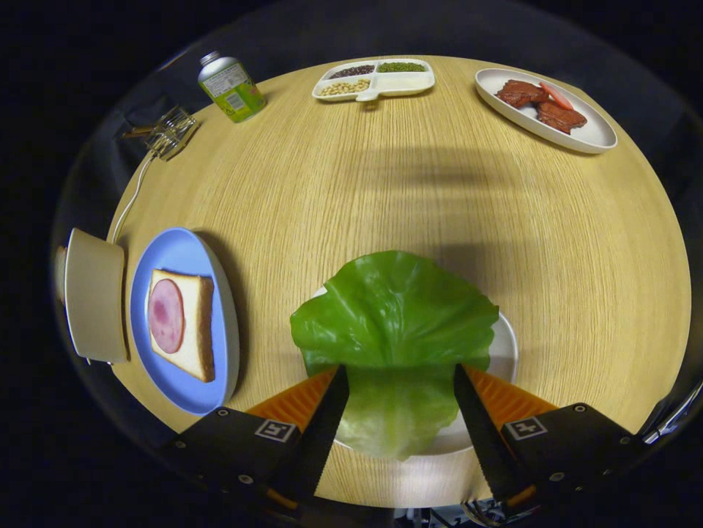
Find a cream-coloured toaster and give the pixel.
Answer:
(95, 293)

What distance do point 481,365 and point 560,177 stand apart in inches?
8.22

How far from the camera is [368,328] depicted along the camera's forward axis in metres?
0.137

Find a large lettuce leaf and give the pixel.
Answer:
[395,323]

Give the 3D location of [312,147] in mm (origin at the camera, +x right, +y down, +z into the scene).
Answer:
(-47, -139, 224)

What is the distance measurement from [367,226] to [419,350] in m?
0.110

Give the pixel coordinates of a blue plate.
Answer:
(180, 257)

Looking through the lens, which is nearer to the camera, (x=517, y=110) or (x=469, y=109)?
(x=517, y=110)

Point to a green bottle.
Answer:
(231, 88)

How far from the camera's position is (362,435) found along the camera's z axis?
12.7 cm

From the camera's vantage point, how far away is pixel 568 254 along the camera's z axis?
0.440 ft

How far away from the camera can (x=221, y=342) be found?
0.603 feet

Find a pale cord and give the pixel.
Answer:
(135,193)

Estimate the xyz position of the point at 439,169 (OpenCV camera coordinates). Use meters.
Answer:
(0.070, -0.094, 0.181)

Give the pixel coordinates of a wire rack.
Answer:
(172, 132)

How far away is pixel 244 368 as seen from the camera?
0.598 feet

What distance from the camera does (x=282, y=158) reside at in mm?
231

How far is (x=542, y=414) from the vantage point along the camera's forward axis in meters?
0.051

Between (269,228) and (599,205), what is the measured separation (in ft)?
1.045

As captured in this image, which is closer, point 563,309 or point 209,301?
point 563,309

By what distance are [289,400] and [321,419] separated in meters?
0.020

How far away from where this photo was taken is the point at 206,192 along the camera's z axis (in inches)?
10.10
